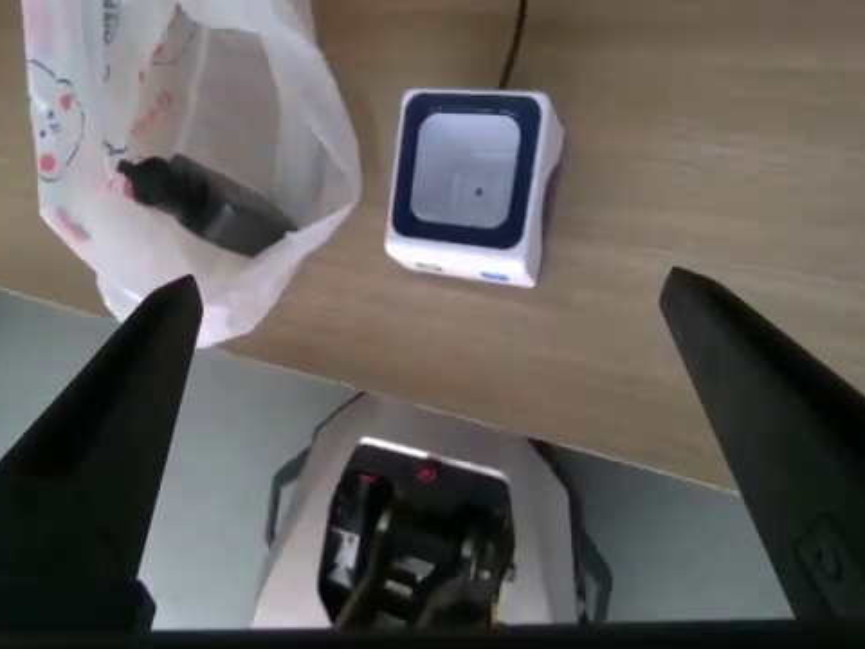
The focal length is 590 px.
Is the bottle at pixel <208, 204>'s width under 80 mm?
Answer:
Yes.
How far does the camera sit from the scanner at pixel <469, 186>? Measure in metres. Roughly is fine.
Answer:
Approx. 0.36 m.
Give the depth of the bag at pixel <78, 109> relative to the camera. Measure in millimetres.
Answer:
Approx. 402 mm.
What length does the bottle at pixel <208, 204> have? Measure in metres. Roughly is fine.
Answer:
Approx. 0.11 m.
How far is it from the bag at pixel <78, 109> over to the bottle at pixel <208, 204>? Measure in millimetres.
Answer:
Approx. 120 mm.
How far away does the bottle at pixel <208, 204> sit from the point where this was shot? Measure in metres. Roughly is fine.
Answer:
Approx. 0.38 m.
